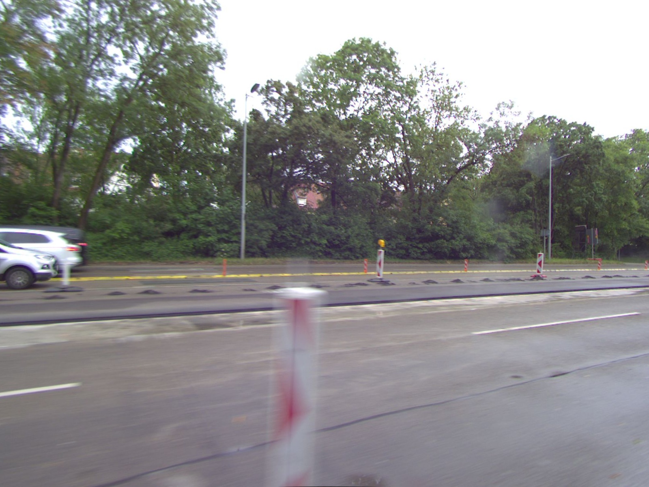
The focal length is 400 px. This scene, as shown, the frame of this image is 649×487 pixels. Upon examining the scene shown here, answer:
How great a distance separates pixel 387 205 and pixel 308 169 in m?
12.7

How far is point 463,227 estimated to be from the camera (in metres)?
33.7

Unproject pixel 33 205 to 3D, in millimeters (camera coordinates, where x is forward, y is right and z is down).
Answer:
(20069, -14450, -1798)

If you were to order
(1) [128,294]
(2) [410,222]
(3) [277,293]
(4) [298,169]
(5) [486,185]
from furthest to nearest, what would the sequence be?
(5) [486,185] → (2) [410,222] → (4) [298,169] → (3) [277,293] → (1) [128,294]

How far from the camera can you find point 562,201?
1904 inches

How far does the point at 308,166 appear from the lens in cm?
2679

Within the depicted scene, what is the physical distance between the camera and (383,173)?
42.4m

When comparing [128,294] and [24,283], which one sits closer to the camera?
[128,294]

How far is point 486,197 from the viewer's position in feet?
144

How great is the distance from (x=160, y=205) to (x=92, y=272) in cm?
789

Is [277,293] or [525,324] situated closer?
[525,324]

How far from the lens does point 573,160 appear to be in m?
41.2

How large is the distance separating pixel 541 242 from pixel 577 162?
8.80 meters

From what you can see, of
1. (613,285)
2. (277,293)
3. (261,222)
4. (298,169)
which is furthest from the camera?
(298,169)

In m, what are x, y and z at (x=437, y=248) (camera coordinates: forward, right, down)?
(32.87, 9.38, 0.37)

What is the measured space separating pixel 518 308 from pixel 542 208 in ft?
128

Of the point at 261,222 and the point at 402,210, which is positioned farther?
the point at 402,210

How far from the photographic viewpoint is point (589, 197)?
4264 centimetres

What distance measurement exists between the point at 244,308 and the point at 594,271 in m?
24.3

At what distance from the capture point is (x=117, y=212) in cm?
2217

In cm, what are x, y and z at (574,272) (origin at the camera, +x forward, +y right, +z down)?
(2380, 1501, 164)

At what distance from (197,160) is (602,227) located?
4399 cm

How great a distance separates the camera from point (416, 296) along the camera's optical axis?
38.1 feet
